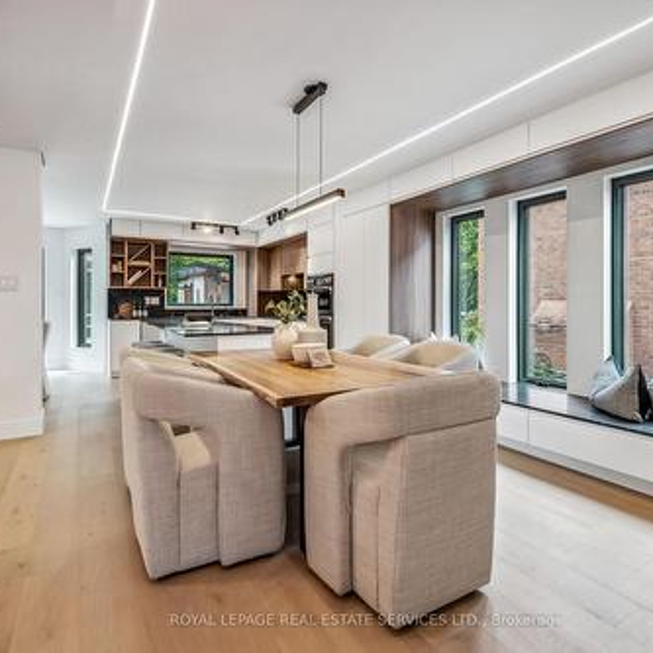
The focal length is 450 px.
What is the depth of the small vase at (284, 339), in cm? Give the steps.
Endpoints: (284, 323), (284, 360)
True size ≈ 23.7 cm
Size in the image = 360 − 323 = 37 px
Distance from the camera = focal length × true size ÷ size in the image = 450 × 23.7 ÷ 37 = 288.2 cm
